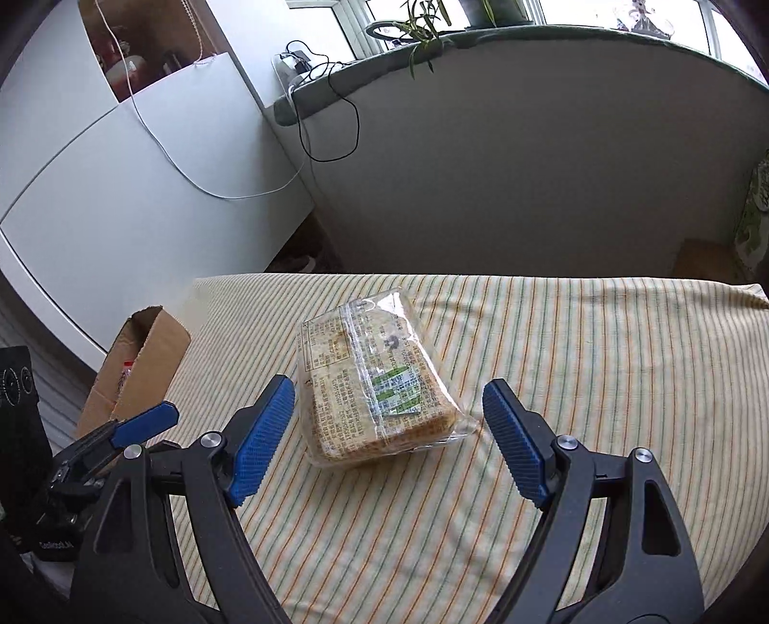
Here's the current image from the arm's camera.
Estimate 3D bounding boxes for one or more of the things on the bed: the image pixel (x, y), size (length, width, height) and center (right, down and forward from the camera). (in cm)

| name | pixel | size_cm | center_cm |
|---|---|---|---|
| plastic wrapped food package | [369, 388] | [10.5, 9.6, 4.2] | [-0.9, 4.5, 18.8] |

